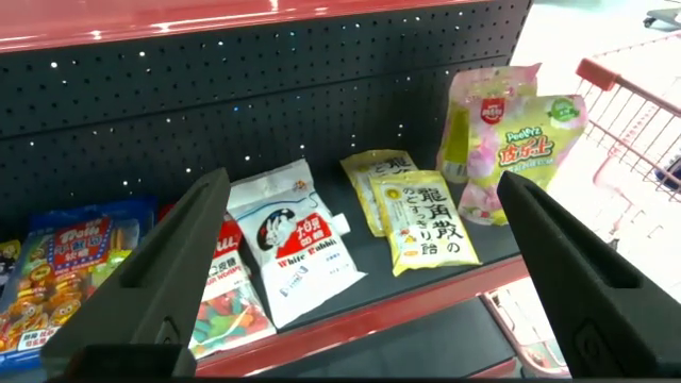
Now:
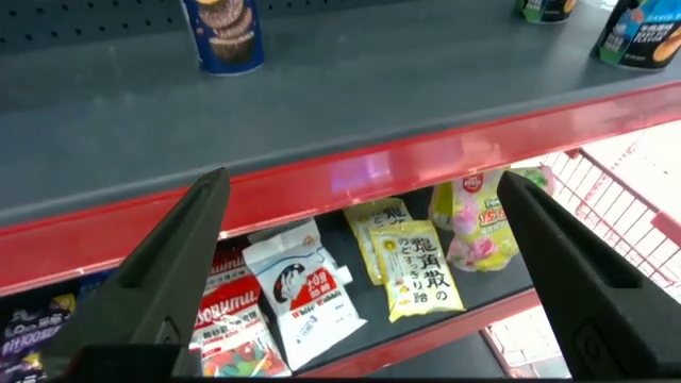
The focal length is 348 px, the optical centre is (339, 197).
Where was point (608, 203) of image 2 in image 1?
[651, 136]
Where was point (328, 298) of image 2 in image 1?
[321, 246]
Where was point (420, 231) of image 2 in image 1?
[428, 181]
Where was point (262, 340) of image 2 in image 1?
[241, 292]
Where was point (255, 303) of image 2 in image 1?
[235, 250]
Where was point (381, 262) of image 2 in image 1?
[383, 211]
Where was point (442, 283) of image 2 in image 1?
[453, 234]
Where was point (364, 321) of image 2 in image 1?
[363, 274]
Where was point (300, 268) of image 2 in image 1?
[289, 214]
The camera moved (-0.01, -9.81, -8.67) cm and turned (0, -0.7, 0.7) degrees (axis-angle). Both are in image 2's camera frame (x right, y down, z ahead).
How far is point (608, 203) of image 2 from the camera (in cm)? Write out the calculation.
Match in image 1: (651, 136)
Lens distortion: small
Without the rotation = (651, 136) rotated by (0, 0.7, -0.7) degrees = (658, 131)
Shift in y = 131 - 203 = -72 px
Pixels from centre = 131 - 197 = -66 px
Depth = (focal length * move down - pixels from centre * move ahead) / shift = (348 * (-9.81) - (-66) * (-8.67)) / (-72) = (-3413.88 - 572.22) / (-72) = -3986.1 / (-72) = 55.4 cm
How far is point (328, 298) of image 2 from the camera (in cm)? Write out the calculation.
Match in image 1: (321, 246)
Lens distortion: small
Without the rotation = (321, 246) rotated by (0, 0.7, -0.7) degrees = (326, 246)
Shift in y = 246 - 298 = -52 px
Pixels from centre = 246 - 197 = 49 px
Depth = (focal length * move down - pixels from centre * move ahead) / shift = (348 * (-9.81) - 49 * (-8.67)) / (-52) = (-3413.88 - (-424.83)) / (-52) = -2989.05 / (-52) = 57.5 cm
